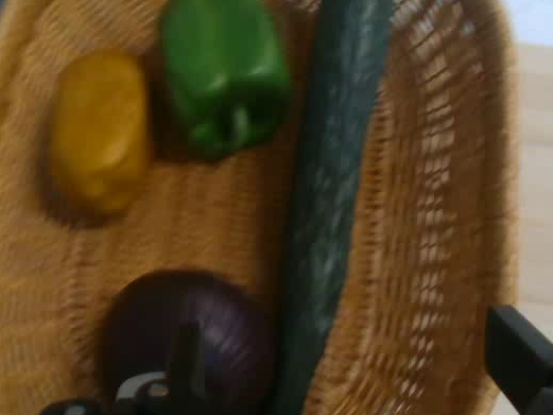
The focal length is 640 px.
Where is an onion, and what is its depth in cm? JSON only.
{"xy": [161, 300], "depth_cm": 27.3}
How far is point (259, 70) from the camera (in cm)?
31.6
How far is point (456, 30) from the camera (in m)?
0.34
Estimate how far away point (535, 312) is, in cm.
33.6
